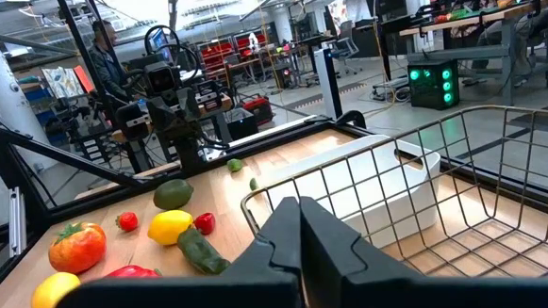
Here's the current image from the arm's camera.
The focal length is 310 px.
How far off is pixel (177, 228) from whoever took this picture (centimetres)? 44.6 centimetres
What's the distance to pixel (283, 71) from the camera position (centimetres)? 489.0 centimetres
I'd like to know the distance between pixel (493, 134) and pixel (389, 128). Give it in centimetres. 86.8 centimetres
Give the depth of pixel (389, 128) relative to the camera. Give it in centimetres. 300.0 centimetres
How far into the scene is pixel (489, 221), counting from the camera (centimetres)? 33.5 centimetres
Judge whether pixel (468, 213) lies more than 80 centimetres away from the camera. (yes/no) no
